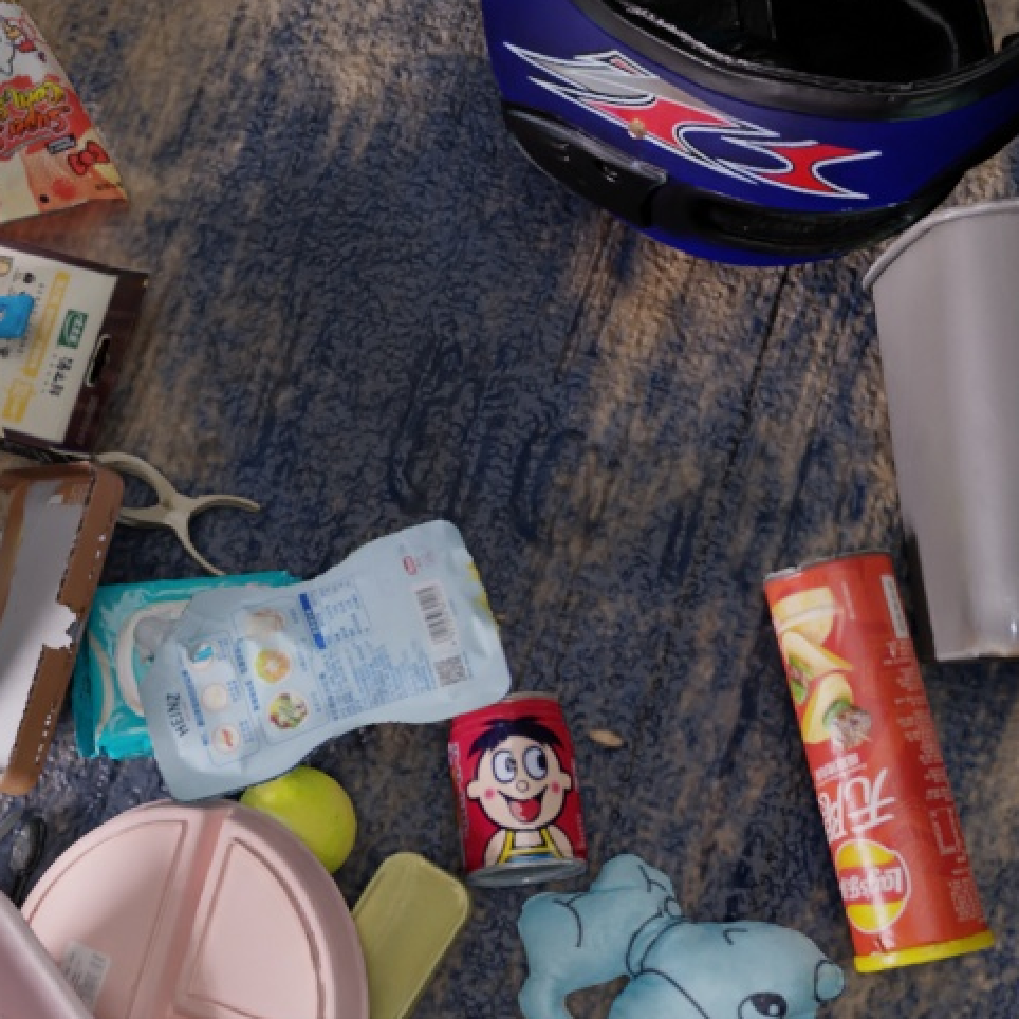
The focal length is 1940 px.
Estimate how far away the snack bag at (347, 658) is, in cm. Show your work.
Edges: (144, 716), (487, 599)
Real size parallel to the image plane ≈ 19.0 cm
Size in pixels = sqrt((487 - 144)^2 + (716 - 599)^2) = 362 px
Distance from the camera = focal length * real size / size in pixels = 1940 * 19.0 / 362 = 101.8 cm
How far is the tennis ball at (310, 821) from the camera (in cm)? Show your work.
Edges: (245, 790), (342, 867)
Real size parallel to the image plane ≈ 6.6 cm
Size in pixels = sqrt((342 - 245)^2 + (867 - 790)^2) = 124 px
Distance from the camera = focal length * real size / size in pixels = 1940 * 6.6 / 124 = 103.3 cm
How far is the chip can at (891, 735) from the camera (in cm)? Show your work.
Edges: (824, 560), (923, 964)
Real size parallel to the image plane ≈ 21.9 cm
Size in pixels = sqrt((923 - 824)^2 + (964 - 560)^2) = 416 px
Distance from the camera = focal length * real size / size in pixels = 1940 * 21.9 / 416 = 102.1 cm
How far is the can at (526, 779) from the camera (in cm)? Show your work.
Edges: (506, 698), (533, 884)
Real size parallel to the image plane ≈ 10.0 cm
Size in pixels = sqrt((533 - 506)^2 + (884 - 698)^2) = 188 px
Distance from the camera = focal length * real size / size in pixels = 1940 * 10.0 / 188 = 103.2 cm
